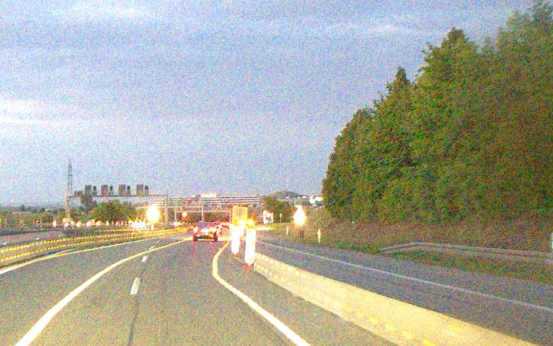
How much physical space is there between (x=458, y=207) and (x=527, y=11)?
1043 centimetres

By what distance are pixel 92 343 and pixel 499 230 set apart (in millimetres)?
41452

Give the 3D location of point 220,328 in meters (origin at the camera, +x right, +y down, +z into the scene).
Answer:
(-0.80, 2.11, 16.10)

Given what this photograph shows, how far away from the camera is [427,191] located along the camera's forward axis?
215 ft

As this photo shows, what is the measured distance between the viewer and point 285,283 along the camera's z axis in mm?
26267

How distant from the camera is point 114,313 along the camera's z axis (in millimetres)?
18115

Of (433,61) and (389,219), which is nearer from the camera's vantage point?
(433,61)

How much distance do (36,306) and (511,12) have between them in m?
46.5

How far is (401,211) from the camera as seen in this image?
75414mm

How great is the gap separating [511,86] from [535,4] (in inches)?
178

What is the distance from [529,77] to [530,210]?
655cm

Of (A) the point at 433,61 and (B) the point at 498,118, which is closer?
(B) the point at 498,118

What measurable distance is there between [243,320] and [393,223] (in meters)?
62.3

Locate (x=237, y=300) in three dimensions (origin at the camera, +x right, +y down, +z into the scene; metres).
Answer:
(-0.75, 2.34, 21.68)

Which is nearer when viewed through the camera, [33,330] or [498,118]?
[33,330]

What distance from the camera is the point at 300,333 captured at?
15522 millimetres

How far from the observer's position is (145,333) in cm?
1500

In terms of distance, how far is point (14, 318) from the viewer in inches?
662

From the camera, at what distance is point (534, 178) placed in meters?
46.7

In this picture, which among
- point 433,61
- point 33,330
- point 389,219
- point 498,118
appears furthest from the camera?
point 389,219

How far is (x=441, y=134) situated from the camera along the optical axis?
213ft

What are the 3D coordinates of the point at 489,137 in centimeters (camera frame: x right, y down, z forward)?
(1080, -173, 5942)

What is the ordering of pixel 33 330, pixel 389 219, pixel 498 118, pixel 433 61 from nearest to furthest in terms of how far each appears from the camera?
pixel 33 330 < pixel 498 118 < pixel 433 61 < pixel 389 219
